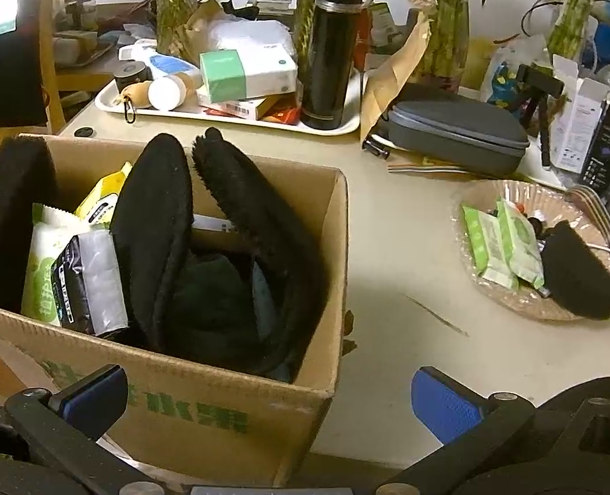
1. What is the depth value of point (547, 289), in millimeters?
446 mm
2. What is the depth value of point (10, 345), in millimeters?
183 mm
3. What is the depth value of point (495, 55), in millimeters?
716 mm
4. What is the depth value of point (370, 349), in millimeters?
394 mm
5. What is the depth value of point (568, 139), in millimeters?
605 mm
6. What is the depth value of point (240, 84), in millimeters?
597 mm
